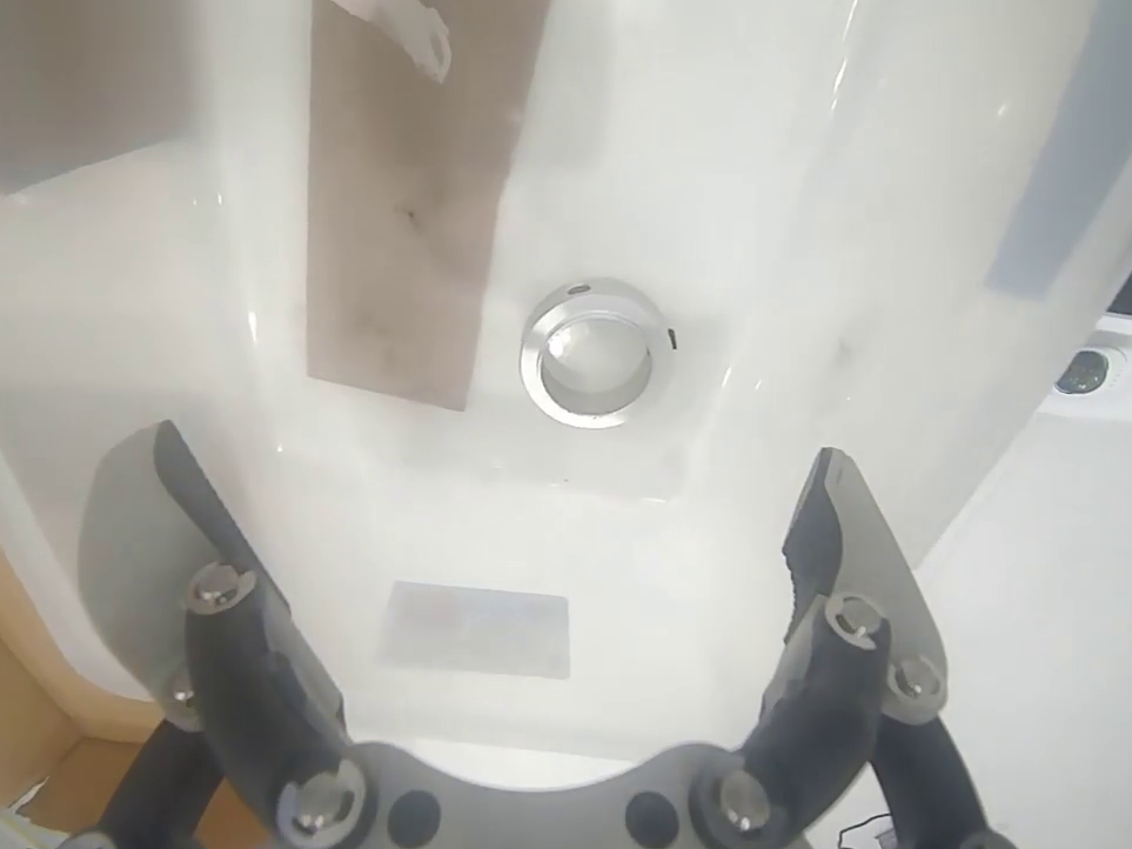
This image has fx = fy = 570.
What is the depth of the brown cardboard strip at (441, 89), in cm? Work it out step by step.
Physical size ≈ 5.9 cm
Endpoints: (312, 59), (525, 109)
Size in pixels = √((525 - 312)² + (109 - 59)²) = 219 px
Depth = focal length · physical size / size in pixels = 570 · 5.9 / 219 = 15.4 cm
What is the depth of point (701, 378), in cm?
19.6
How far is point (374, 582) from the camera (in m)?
0.19
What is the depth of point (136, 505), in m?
0.09
